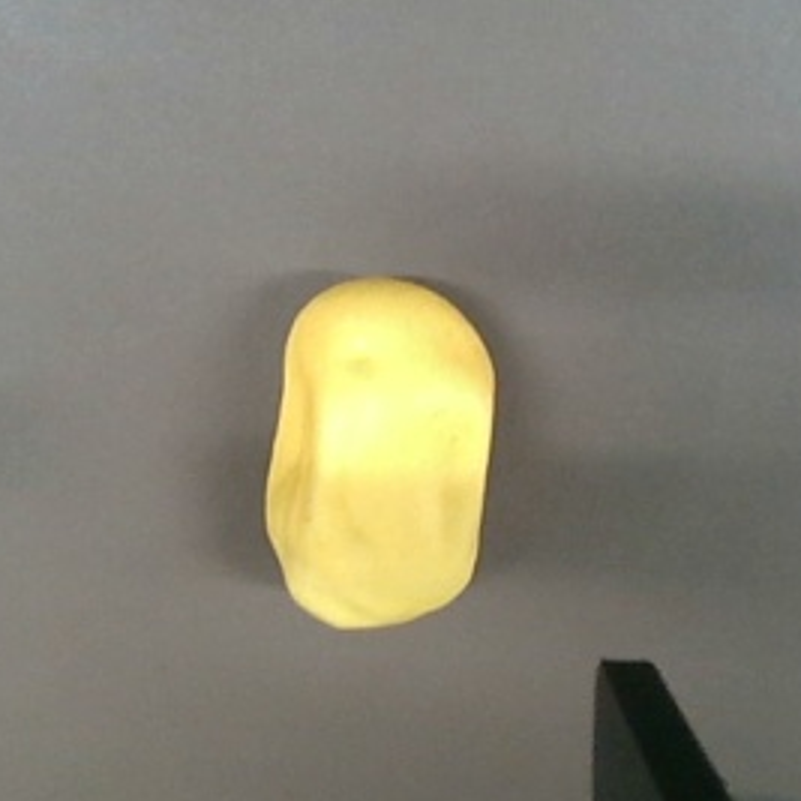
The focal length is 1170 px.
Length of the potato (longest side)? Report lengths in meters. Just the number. 0.091
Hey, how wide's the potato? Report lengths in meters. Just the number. 0.057
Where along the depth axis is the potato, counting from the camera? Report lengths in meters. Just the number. 0.290
